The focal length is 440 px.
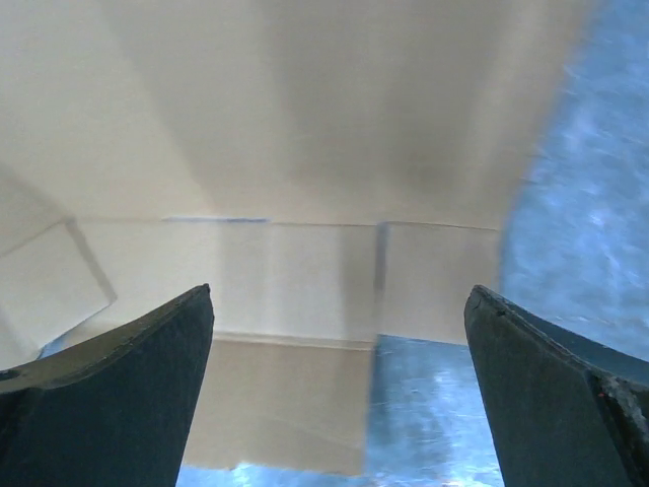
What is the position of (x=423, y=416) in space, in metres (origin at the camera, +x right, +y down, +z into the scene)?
(0.050, 0.087, 0.217)

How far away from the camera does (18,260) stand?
26.7 cm

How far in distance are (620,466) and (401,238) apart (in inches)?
6.44

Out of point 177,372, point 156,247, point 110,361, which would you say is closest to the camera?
point 110,361

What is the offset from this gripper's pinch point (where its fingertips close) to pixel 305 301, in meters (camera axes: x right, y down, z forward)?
(-0.014, 0.013, 0.083)

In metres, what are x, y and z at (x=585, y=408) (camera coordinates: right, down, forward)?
(0.046, 0.029, 0.074)

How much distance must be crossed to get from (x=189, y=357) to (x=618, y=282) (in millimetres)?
196

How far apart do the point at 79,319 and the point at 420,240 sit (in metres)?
0.199

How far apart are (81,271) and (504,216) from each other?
9.31 inches

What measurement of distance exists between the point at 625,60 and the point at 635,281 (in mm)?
108

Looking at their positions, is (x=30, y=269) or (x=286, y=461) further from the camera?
(x=30, y=269)

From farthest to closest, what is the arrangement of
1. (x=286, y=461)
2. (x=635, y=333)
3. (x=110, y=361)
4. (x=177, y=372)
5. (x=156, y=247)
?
(x=156, y=247)
(x=286, y=461)
(x=635, y=333)
(x=177, y=372)
(x=110, y=361)

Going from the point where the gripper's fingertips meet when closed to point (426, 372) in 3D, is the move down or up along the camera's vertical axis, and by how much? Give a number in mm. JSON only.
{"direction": "down", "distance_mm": 48}

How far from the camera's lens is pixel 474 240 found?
8.53 inches

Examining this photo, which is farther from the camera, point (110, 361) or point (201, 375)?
point (201, 375)

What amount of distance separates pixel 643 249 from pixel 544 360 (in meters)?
0.157

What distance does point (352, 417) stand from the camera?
22.4 centimetres

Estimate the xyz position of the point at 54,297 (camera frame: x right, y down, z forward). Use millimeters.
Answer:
(-158, 32, 261)

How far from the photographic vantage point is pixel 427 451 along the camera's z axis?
0.709ft

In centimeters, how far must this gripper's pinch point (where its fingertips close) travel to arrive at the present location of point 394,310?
8.2

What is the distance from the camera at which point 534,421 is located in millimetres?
94

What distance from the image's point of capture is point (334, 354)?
228 millimetres

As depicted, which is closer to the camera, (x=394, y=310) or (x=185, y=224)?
(x=394, y=310)

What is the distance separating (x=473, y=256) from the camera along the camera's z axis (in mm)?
216

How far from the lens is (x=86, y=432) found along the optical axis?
0.077 m

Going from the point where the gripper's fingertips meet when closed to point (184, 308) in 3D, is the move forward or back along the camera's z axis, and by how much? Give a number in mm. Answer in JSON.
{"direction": "back", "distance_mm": 27}

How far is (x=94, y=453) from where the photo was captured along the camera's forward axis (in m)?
0.080
